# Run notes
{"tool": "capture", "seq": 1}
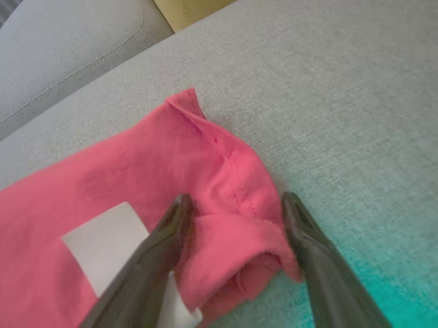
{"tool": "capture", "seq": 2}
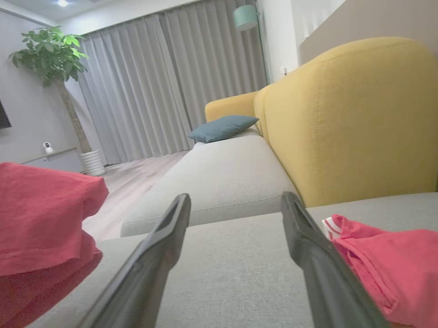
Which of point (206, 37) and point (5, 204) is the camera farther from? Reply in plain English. The more distant is point (206, 37).
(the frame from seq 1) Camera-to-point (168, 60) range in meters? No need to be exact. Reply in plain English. It's about 0.21 m away.
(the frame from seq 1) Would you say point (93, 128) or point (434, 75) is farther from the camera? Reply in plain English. Point (93, 128) is more distant.
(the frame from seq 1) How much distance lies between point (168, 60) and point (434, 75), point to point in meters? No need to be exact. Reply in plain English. That's roughly 0.19 m.
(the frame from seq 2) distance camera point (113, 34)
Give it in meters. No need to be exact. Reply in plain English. Looks like 3.57 m.
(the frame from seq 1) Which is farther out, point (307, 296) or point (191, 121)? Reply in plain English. The farther one is point (191, 121).
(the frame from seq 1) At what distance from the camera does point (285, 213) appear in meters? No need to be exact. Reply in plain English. Point (285, 213) sits about 0.09 m away.
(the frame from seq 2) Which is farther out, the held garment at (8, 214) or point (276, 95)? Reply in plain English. Point (276, 95), it's more distant.
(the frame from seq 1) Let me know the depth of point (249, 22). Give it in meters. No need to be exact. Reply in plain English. 0.20 m from the camera.
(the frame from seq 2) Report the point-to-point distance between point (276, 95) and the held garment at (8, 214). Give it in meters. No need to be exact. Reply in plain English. My estimate is 0.95 m.
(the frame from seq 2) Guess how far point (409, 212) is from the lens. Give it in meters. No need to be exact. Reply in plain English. Estimated at 0.34 m.
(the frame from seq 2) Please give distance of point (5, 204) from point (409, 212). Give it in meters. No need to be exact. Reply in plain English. It's about 0.52 m.
